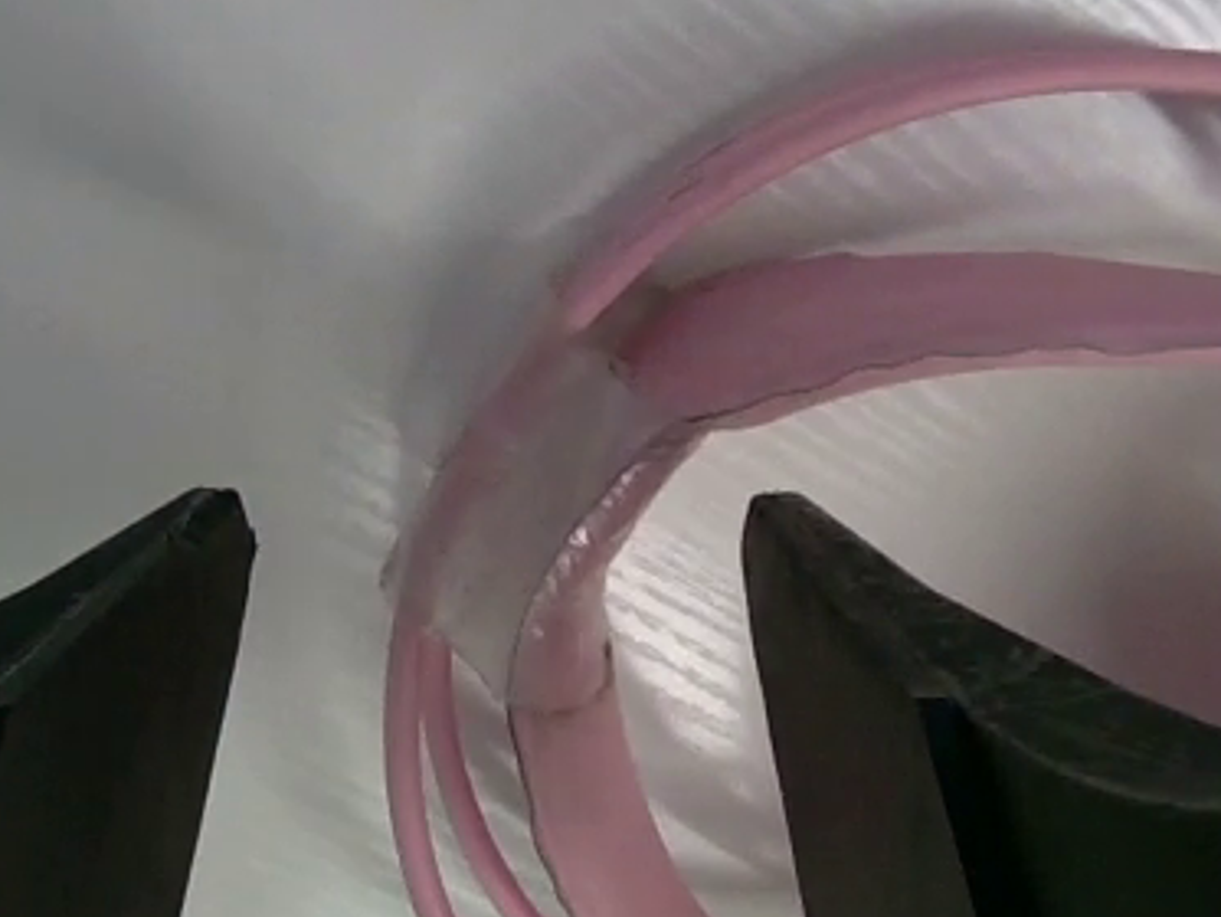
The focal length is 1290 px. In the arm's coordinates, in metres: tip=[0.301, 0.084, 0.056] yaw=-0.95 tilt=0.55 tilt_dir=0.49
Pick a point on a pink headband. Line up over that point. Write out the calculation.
Pink headband: at (541, 489)
Where the gripper would land: (483, 448)
Offset right in the image ~ 0.007 m
Offset up in the image ~ -0.002 m
Image right, in the arm's axes = (cos(yaw), sin(yaw)) = (cos(-0.95), sin(-0.95)) = (0.582, -0.813)
Image up, in the arm's axes = (-sin(yaw), cos(yaw)) = (0.813, 0.582)
Move = offset right * image right + offset up * image up = 0.007 * (0.582, -0.813) + (-0.002) * (0.813, 0.582) = (0.002, -0.007) m
Goal = tip + move = (0.301, 0.084) + (0.002, -0.007) = (0.303, 0.077) m
Distance to move = sqrt(0.002**2 + (-0.007)**2) = 0.007 m
Lined up to begin with (within 0.02 m)? 0.007 < 0.02, so yes
